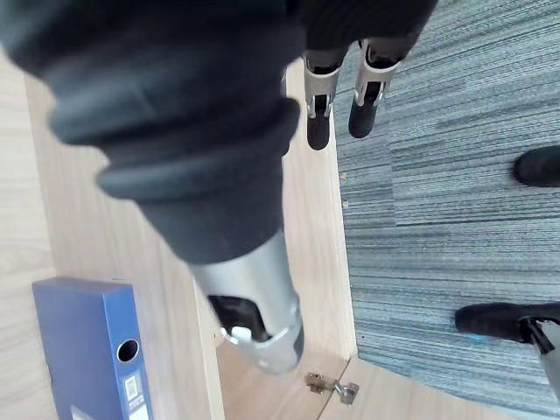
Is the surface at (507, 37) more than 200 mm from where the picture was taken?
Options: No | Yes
Yes
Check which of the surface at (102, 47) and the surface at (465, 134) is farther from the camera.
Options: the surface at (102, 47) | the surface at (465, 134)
the surface at (465, 134)
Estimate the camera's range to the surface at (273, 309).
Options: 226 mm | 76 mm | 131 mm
76 mm
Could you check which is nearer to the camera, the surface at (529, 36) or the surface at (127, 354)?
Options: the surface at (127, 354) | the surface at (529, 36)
the surface at (127, 354)
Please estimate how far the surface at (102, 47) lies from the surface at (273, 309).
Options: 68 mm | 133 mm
68 mm
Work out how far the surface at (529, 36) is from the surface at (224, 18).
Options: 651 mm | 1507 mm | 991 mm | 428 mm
651 mm
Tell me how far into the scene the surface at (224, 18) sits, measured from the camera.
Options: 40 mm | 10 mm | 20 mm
40 mm
